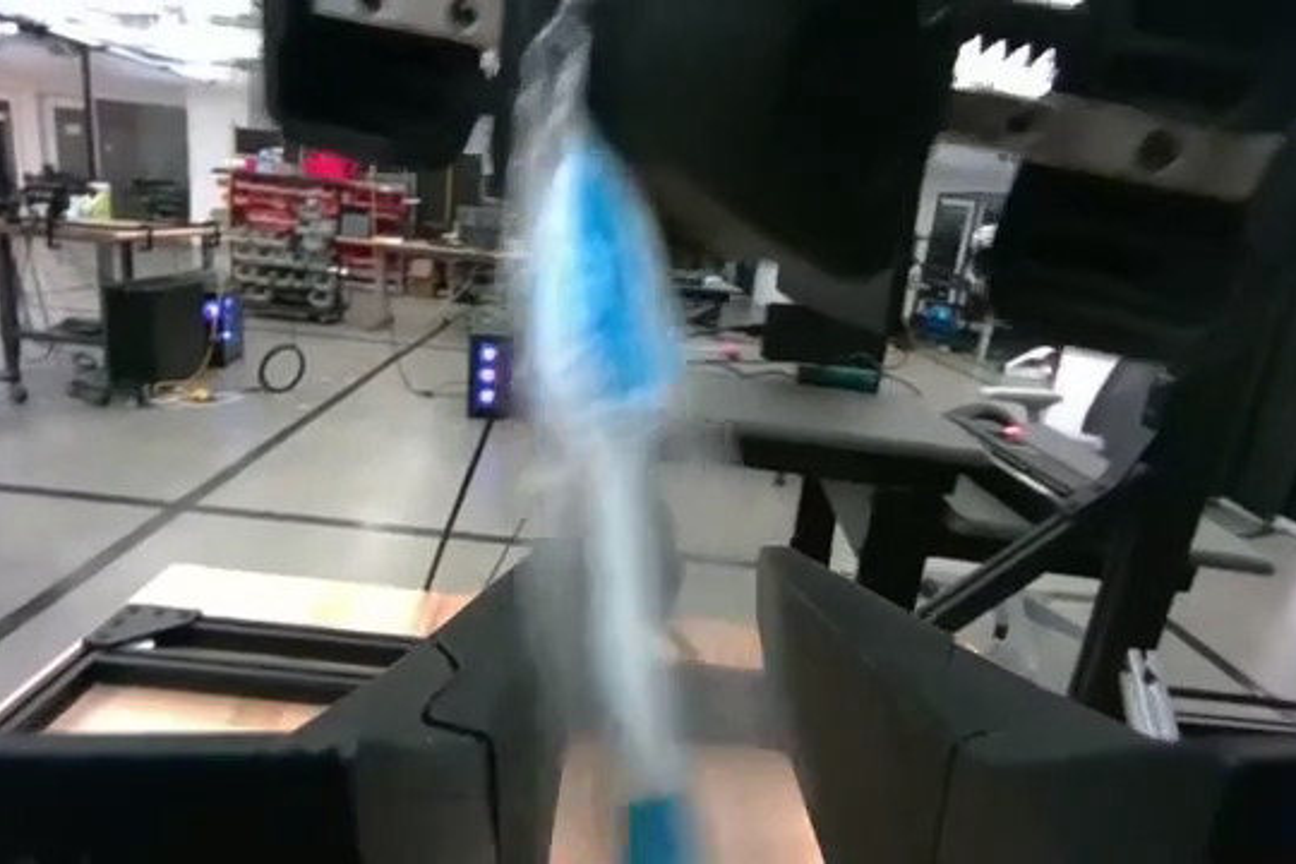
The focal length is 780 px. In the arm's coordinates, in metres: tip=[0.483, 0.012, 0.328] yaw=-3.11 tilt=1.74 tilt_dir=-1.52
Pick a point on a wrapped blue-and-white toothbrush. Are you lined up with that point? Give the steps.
Wrapped blue-and-white toothbrush: at (596, 361)
Spot straight below the gripper: (669, 574)
Error right in the picture ≈ -0.014 m
Error up in the picture ≈ -0.037 m, ignoring height (the point only appears above the landing spot because of the viewpoint)
Picture right, in the arm's axes = (cos(yaw), sin(yaw)) = (cos(-3.11), sin(-3.11)) = (-1.000, -0.032)
Picture up, in the arm's axes = (-sin(yaw), cos(yaw)) = (0.032, -1.000)
Move = error right * picture right + error up * picture up = -0.014 * (-1.000, -0.032) + (-0.037) * (0.032, -1.000) = (0.013, 0.037) m
New position = tip + move = (0.483, 0.012) + (0.013, 0.037) = (0.496, 0.049) m
Length of the move = sqrt(0.013^2 + 0.037^2) = 0.039 m
Lined up (within 0.02 m)? 0.039 >= 0.02, so no
